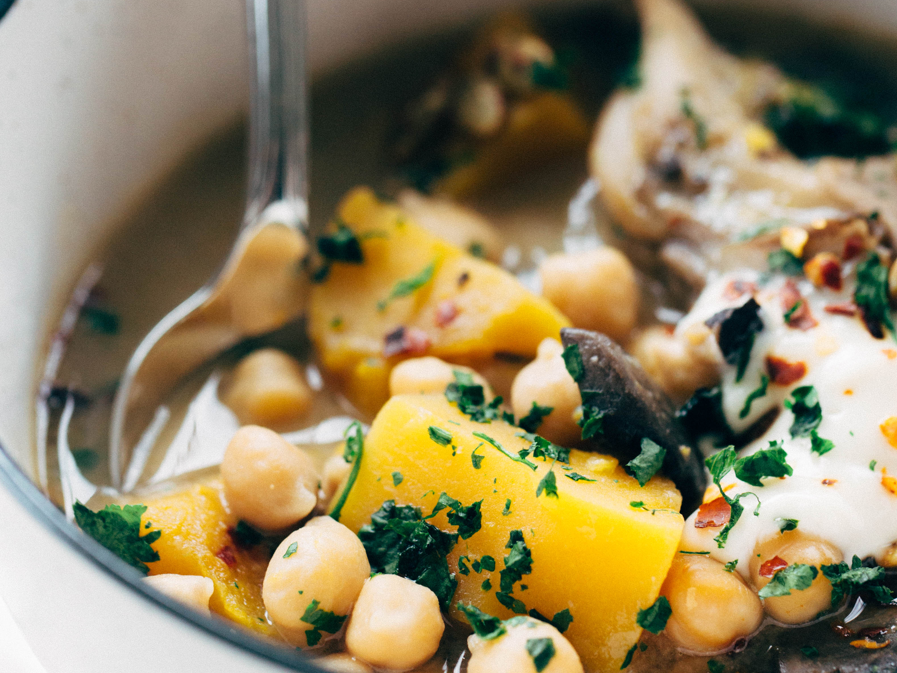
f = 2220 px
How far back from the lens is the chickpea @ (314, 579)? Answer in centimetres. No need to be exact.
~21 centimetres
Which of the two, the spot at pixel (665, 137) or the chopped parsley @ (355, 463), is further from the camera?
The spot at pixel (665, 137)
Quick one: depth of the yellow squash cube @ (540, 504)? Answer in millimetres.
~216 millimetres
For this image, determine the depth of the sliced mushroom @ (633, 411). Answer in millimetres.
~224 millimetres
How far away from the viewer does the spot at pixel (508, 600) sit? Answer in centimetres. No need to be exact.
~22 centimetres
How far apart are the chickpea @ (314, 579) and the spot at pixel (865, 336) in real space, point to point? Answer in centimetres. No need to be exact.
~7 centimetres
